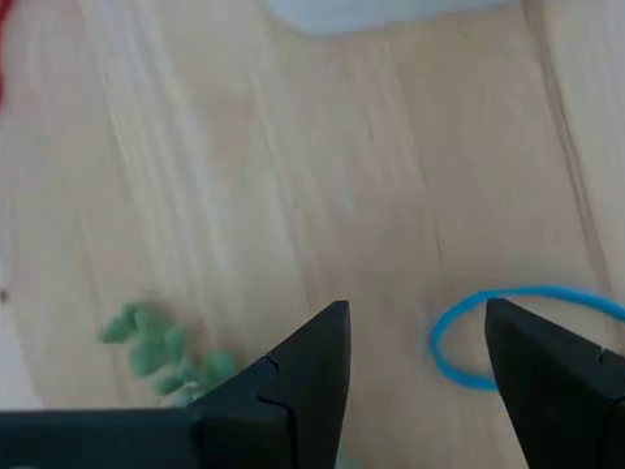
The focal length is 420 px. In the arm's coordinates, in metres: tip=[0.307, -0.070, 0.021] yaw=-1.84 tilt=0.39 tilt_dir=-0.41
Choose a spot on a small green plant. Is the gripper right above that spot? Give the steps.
Small green plant: pixel (137, 325)
Where the gripper would land: (402, 298)
Gap right in the picture ~ -0.088 m
Gap up in the picture ~ -0.009 m
Picture right, in the arm's axes = (cos(yaw), sin(yaw)) = (cos(-1.84), sin(-1.84)) = (-0.266, -0.964)
Picture up, in the arm's axes = (-sin(yaw), cos(yaw)) = (0.964, -0.266)
Move = gap right * picture right + gap up * picture up = -0.088 * (-0.266, -0.964) + (-0.009) * (0.964, -0.266) = (0.015, 0.087) m
Target = tip + move = (0.307, -0.070) + (0.015, 0.087) = (0.322, 0.017) m
Length of the move = sqrt(0.015**2 + 0.087**2) = 0.088 m
Lined up (within 0.02 m)? 0.088 >= 0.02, so no
